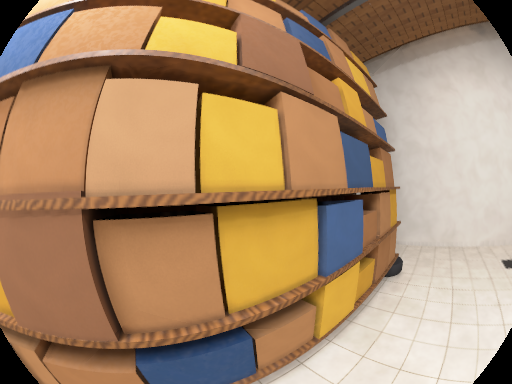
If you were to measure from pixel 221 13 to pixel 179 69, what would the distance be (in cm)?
52.0

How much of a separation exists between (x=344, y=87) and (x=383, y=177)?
931 millimetres

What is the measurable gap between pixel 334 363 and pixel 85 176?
5.100ft

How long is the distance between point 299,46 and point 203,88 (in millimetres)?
692

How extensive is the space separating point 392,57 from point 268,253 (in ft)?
14.79

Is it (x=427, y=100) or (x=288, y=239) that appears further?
(x=427, y=100)

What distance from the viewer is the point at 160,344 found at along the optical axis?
34.0 centimetres

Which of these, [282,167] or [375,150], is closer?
[282,167]

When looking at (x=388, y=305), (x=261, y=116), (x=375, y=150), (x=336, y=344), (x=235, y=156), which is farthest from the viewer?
(x=375, y=150)

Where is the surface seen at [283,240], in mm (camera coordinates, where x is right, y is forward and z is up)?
(112, 684, -197)

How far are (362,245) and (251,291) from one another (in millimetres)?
852

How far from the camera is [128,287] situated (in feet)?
1.19

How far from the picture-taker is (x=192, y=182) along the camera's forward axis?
47.8cm

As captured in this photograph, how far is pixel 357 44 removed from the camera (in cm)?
214.6

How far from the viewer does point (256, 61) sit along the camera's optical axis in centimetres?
60.5

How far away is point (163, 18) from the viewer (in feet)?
1.28

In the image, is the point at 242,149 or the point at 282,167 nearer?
the point at 242,149

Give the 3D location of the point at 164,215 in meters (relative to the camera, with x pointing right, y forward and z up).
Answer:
(-0.304, 0.522, -0.078)

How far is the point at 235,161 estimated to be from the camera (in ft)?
1.85

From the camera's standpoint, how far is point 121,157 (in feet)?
1.21

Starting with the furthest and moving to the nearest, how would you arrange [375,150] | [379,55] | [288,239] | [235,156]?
1. [379,55]
2. [375,150]
3. [288,239]
4. [235,156]

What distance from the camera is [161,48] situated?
1.328 feet

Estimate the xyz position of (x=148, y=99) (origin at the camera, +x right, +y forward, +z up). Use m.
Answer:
(-0.327, 0.409, 0.282)
